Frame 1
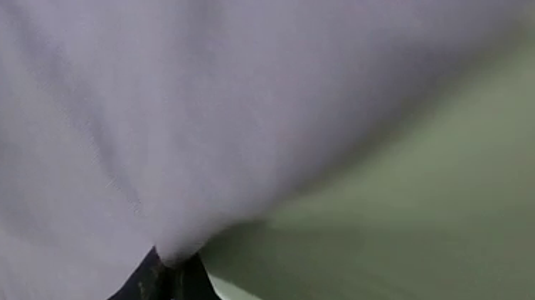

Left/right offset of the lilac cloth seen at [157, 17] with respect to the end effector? left: 0.2 cm
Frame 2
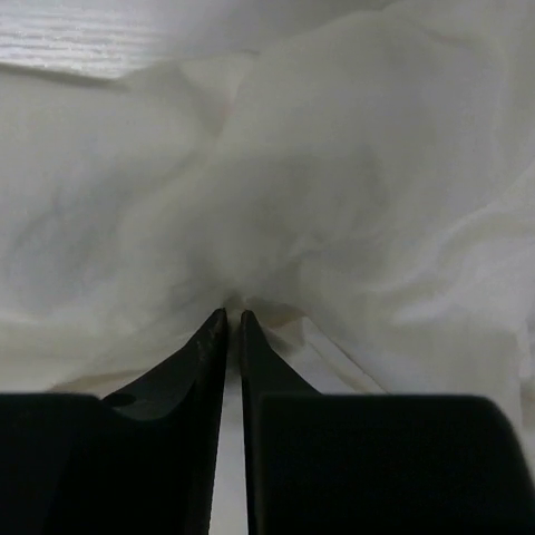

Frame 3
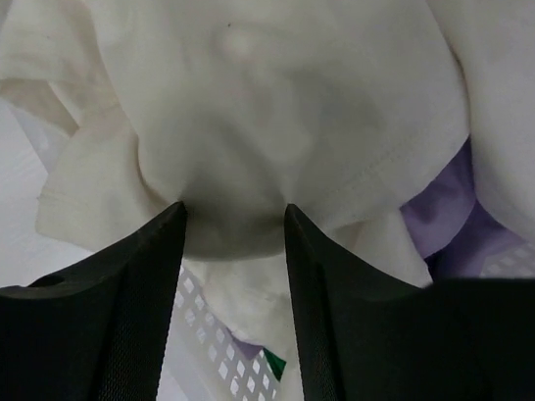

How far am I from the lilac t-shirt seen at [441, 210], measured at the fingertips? 10.3 cm
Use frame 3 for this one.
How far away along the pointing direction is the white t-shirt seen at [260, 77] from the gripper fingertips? 2.9 cm
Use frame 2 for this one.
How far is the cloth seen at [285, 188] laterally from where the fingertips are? right: 1.6 cm
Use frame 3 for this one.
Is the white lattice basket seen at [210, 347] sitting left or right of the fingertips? left
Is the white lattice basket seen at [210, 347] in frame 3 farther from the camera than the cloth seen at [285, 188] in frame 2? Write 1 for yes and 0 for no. 1
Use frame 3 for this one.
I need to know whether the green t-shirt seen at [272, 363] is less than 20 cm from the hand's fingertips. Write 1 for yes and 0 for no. 1
